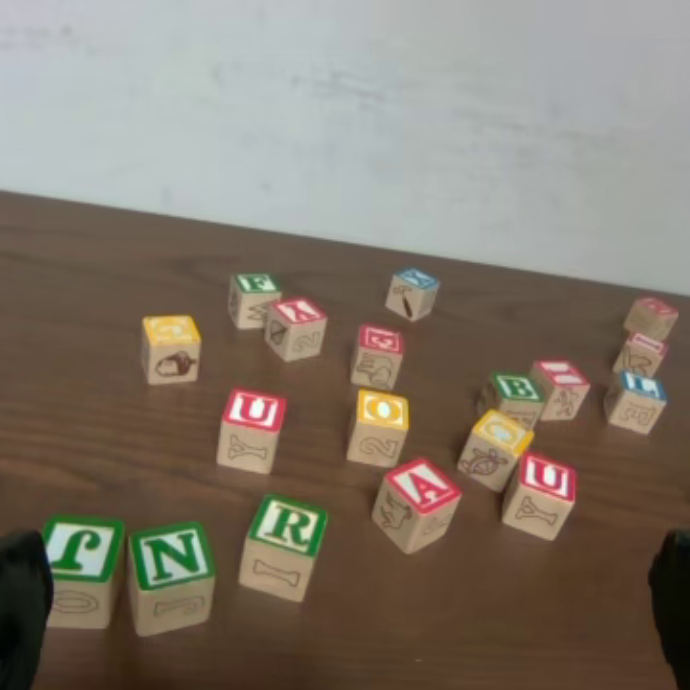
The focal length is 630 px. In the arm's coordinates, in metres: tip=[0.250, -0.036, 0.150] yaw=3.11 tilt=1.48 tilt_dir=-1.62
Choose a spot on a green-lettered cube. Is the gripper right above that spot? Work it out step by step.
Green-lettered cube: at (288, 526)
Going straight down, the gripper lands: below the picture
Error right in the picture ~ 0.004 m
Error up in the picture ~ 0.126 m
Picture right, in the arm's axes = (cos(yaw), sin(yaw)) = (cos(3.11), sin(3.11)) = (-1.000, 0.032)
Picture up, in the arm's axes = (-sin(yaw), cos(yaw)) = (-0.032, -1.000)
Move = error right * picture right + error up * picture up = 0.004 * (-1.000, 0.032) + 0.126 * (-0.032, -1.000) = (-0.008, -0.126) m
Goal = tip + move = (0.250, -0.036) + (-0.008, -0.126) = (0.242, -0.162) m
Distance to move = sqrt((-0.008)**2 + (-0.126)**2) = 0.126 m
Lined up (within 0.02 m)? 0.126 >= 0.02, so no
